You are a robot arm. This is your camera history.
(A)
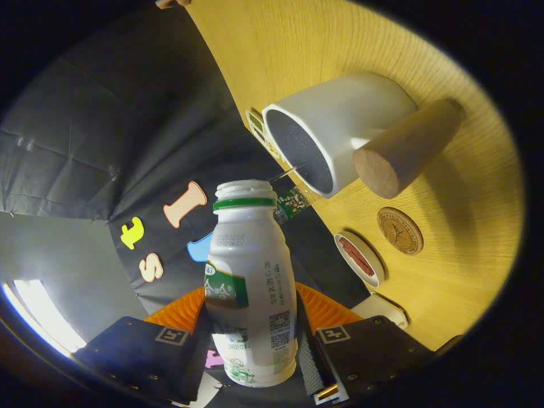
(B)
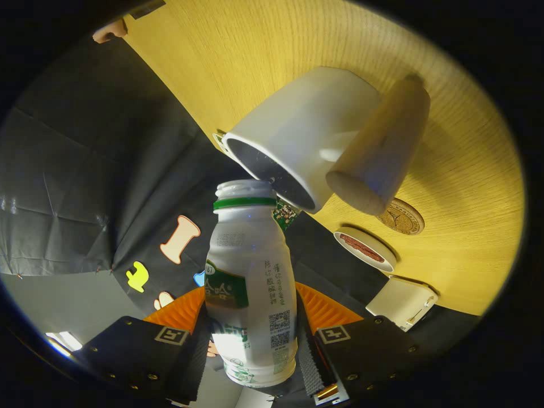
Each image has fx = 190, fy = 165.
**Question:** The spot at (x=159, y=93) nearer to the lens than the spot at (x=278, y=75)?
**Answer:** no

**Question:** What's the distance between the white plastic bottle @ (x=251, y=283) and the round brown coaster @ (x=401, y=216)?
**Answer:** 245 mm

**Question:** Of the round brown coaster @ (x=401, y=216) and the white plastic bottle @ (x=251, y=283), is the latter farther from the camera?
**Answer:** no

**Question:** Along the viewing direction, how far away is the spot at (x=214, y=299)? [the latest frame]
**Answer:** 87 mm

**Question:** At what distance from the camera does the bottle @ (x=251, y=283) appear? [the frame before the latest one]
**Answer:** 87 mm

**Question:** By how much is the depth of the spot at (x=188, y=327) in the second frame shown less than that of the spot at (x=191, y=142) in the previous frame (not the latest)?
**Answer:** 868 mm

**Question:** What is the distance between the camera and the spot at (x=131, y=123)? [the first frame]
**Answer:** 663 mm

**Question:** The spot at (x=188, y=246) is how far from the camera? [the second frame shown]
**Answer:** 892 mm

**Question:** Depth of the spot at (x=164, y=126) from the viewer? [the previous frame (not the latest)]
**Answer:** 790 mm

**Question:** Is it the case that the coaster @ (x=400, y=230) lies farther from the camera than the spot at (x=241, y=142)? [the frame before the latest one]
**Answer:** no

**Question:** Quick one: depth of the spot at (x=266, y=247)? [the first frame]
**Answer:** 96 mm

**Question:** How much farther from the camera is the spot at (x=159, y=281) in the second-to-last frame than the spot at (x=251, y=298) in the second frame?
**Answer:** 808 mm

